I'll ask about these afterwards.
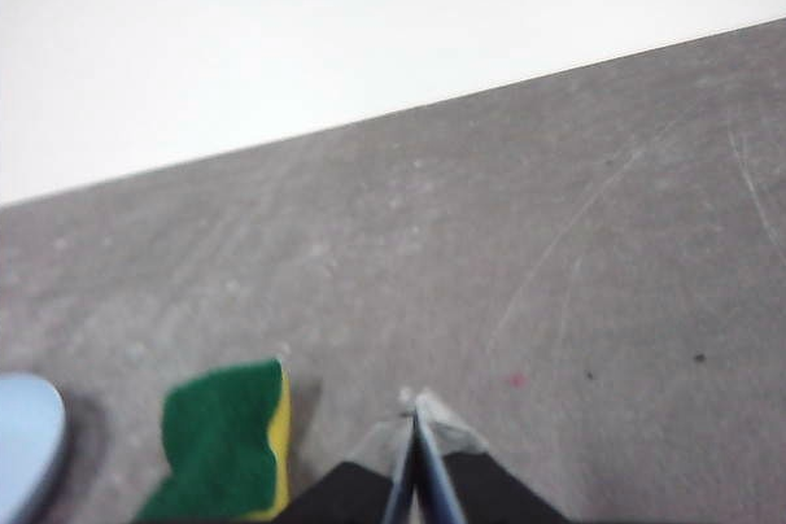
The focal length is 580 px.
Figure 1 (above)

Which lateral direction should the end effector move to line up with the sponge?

Left.

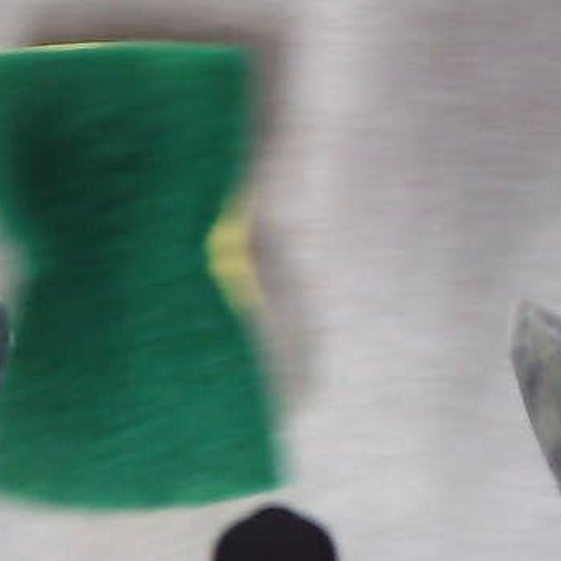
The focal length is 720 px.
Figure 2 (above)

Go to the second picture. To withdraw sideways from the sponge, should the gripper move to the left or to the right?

Right.

